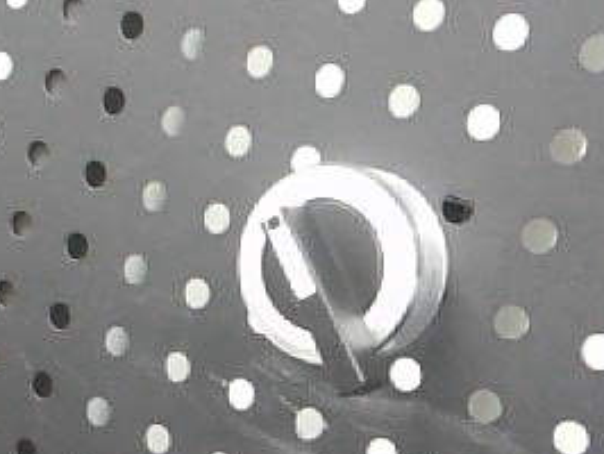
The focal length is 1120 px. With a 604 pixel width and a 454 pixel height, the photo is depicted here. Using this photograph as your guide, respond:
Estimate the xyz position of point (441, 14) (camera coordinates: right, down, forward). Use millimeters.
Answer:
(27, -41, 222)

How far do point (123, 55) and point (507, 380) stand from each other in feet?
0.364

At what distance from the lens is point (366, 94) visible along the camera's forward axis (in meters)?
0.228

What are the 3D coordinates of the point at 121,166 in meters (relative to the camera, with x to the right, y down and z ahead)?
(-0.041, -0.013, 0.255)

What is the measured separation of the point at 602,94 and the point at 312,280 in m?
0.063

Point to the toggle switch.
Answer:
(339, 264)

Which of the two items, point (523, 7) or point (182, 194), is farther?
point (182, 194)

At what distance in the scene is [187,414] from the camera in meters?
0.247

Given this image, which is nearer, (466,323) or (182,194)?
(466,323)

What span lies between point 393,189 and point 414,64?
0.083ft

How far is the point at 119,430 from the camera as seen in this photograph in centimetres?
25.5

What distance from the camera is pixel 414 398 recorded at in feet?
0.732

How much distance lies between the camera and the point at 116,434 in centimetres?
25.5

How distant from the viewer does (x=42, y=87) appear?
264mm

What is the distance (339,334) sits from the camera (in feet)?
0.687

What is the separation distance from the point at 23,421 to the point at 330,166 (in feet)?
0.336

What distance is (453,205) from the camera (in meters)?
0.224
